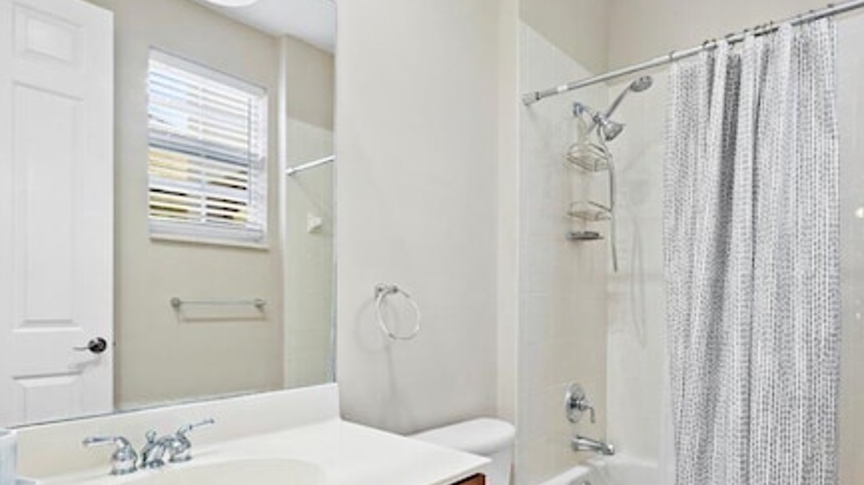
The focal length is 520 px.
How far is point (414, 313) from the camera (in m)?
1.580
